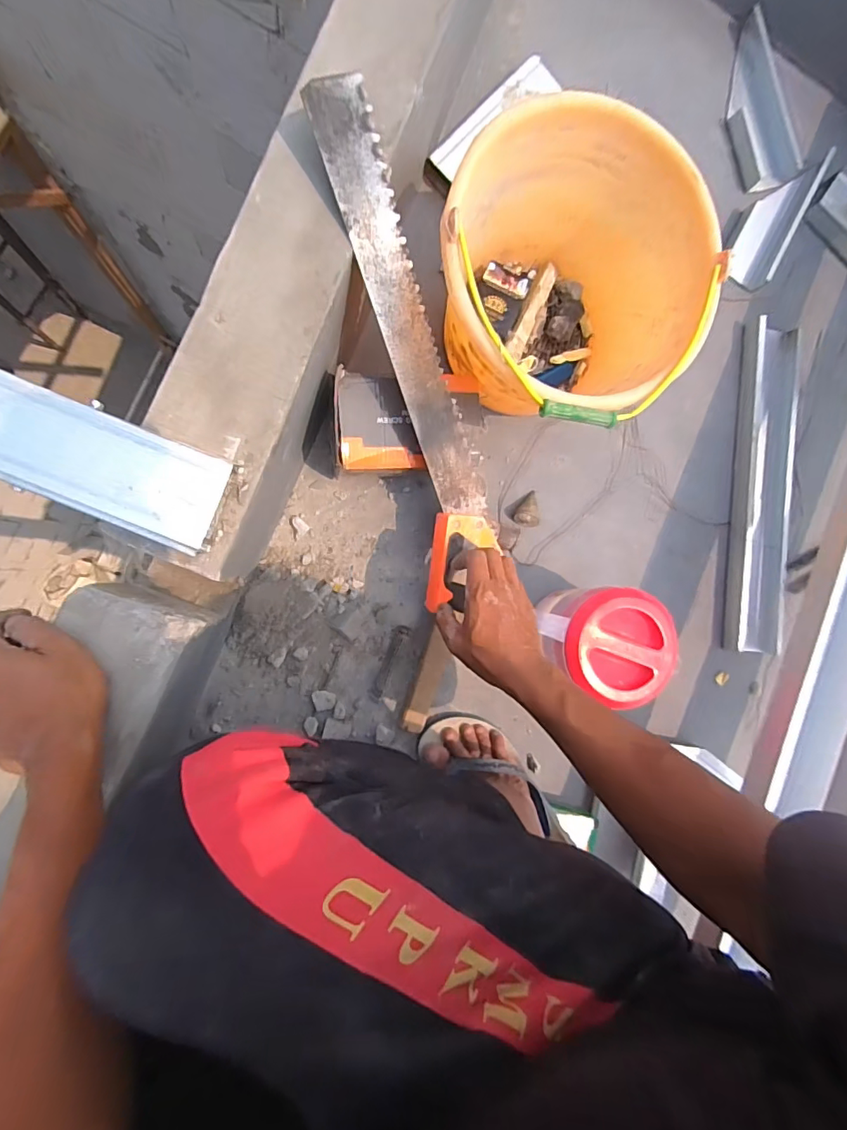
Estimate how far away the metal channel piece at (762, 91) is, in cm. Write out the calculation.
Edges: (741, 25), (784, 185)
Actual span ≈ 25.4 cm
Span in pixels = √((784 - 741)² + (185 - 25)²) = 166 px
Focal length ≈ 490 px
Distance = focal length × actual span / span in pixels = 490 × 25.4 / 166 = 75.0 cm
